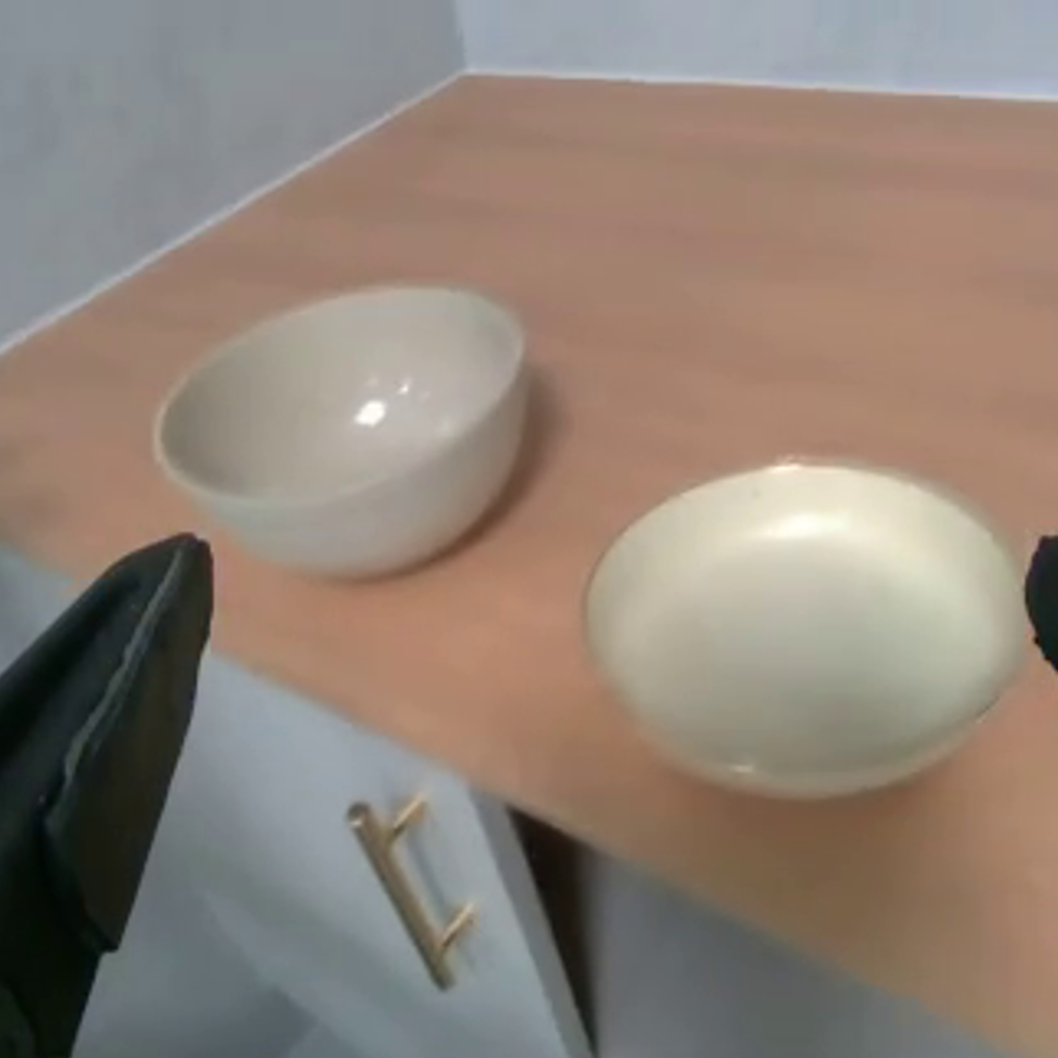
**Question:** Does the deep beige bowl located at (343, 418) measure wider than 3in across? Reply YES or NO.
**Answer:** YES

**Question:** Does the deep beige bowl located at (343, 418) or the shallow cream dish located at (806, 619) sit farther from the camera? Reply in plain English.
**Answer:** Of the deep beige bowl located at (343, 418) and the shallow cream dish located at (806, 619), the more distant from the viewpoint is the deep beige bowl.

